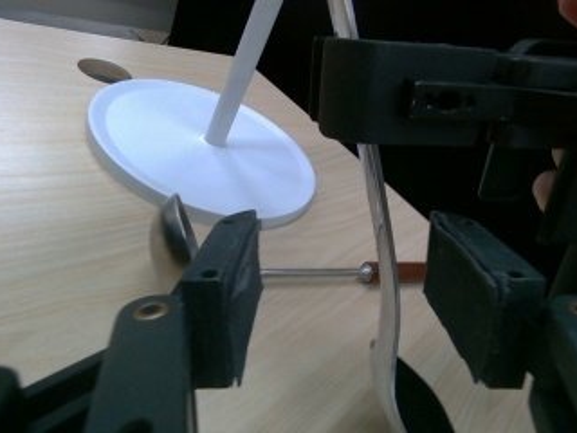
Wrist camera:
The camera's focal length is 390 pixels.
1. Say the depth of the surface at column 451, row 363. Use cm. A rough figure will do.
29 centimeters
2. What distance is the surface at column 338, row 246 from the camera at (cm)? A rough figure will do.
34 centimeters
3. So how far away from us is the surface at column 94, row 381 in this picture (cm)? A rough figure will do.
7 centimeters
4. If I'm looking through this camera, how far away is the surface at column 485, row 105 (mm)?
92 millimeters
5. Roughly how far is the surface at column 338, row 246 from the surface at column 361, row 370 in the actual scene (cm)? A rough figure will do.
12 centimeters
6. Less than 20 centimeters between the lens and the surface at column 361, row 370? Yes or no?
no
